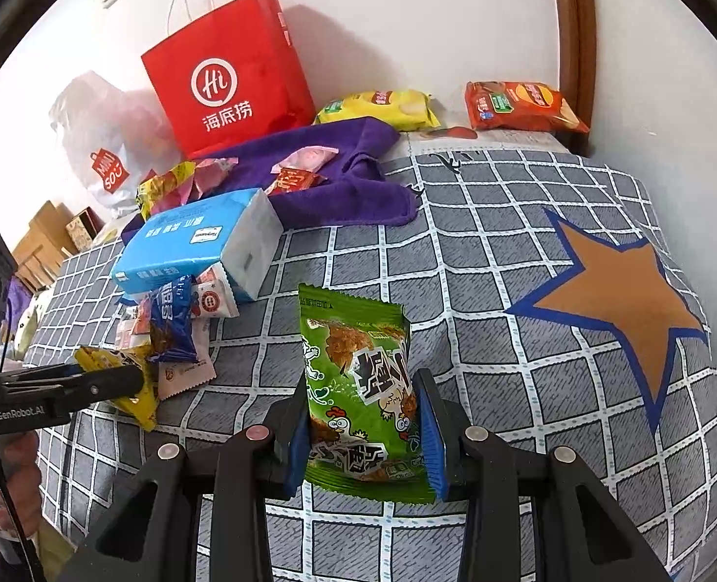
Operator: What depth does the camera see the red paper bag near column 229, row 80 at? Reply in plain English.
Robot: About 33.5cm from the camera.
Operator: How big is the depth gap between point column 255, row 152 and point column 274, row 222? Reply in plain English.
Robot: Roughly 15.4cm.
Operator: the brown star near column 615, row 303 vs point column 608, row 388, which is further away
Reply in plain English.
Robot: It would be the brown star near column 615, row 303.
Operator: Give me the range from the camera to point column 340, row 94. Reply in plain English.
Robot: About 45.0cm from the camera.
Operator: Farther one, the upright green snack packet near column 356, row 358 or point column 549, row 114? Reply in plain English.
Robot: Looks like point column 549, row 114.
Operator: Is distance camera to point column 215, row 366 smaller than 8cm? Answer yes or no.
Robot: no
